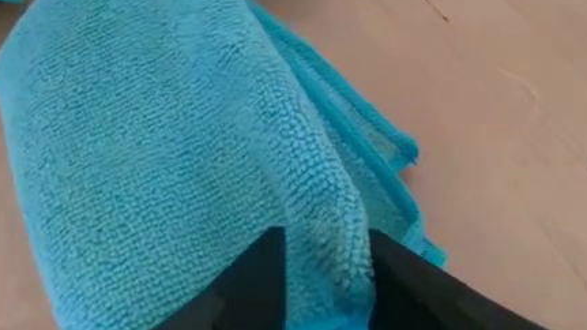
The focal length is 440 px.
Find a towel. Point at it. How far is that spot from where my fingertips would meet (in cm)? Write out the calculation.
Where the fingertips would meet: at (330, 249), depth ≈ 10.9 cm
Towel: at (195, 138), depth ≈ 12.3 cm
Ahead = object depth − fingertip depth = 12.3 − 10.9 = 1.4 cm
Right of the fingertips ≈ -3.6 cm
Down from the fingertips ≈ -2.8 cm
Distance = √(ahead² + right² + down²) = √(1.4² + (-3.6)² + (-2.8)²) = 4.8 cm
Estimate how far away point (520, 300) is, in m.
0.120
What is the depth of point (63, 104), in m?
0.136
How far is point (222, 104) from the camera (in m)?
0.123
